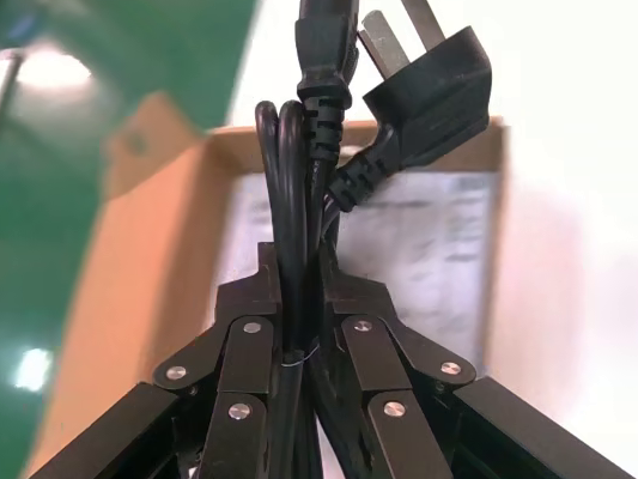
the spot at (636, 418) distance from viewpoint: 257 mm.
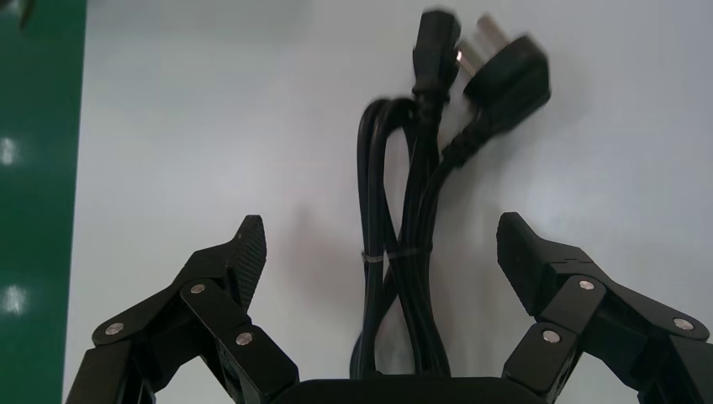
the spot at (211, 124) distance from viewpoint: 249 mm.
